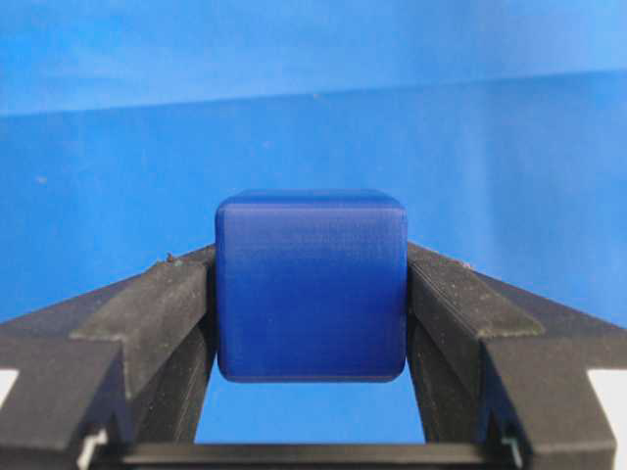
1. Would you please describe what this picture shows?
A dark gripper with two fingers holds a blue block above a lighter blue surface.
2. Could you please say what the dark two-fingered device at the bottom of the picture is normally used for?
Grasping and holding objects
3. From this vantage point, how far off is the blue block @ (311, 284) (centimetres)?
12.9 cm
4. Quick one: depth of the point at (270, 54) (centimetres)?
36.2 cm
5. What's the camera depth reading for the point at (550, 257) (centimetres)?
36.9 cm
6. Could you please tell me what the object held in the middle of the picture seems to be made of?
Smooth, probably plastic
